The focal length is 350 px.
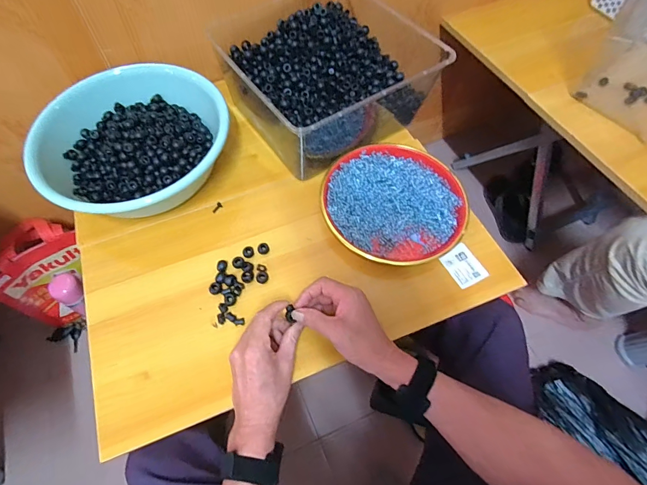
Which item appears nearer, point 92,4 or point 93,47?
point 92,4

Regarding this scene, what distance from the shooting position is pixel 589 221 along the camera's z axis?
107.8 cm

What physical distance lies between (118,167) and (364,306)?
0.42 metres

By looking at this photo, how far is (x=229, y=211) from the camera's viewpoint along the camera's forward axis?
1.914 ft

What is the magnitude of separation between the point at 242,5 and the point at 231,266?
1.435 feet

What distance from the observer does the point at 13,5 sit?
16.56 inches

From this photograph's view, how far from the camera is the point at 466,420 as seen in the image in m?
0.39

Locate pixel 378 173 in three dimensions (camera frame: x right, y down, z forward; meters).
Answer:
(0.082, -0.109, 0.554)

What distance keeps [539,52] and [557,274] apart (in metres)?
0.47

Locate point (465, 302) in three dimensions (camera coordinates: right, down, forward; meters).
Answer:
(0.194, 0.081, 0.521)

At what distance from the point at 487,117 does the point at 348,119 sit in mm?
584

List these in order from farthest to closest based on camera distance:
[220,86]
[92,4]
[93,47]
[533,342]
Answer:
[533,342]
[220,86]
[93,47]
[92,4]

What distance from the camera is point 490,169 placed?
1195mm

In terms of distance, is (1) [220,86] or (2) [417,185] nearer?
(2) [417,185]

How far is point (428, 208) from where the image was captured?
54.3cm

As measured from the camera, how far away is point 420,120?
1.14 metres

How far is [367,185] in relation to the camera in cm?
54.8

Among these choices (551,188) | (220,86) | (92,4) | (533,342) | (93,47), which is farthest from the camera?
(551,188)

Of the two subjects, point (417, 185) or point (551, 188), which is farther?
point (551, 188)

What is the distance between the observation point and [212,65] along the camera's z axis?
1.992 ft

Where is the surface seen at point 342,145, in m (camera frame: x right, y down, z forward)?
(0.029, -0.160, 0.576)

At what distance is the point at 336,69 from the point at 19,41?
19.32 inches

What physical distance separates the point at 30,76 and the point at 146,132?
0.696ft
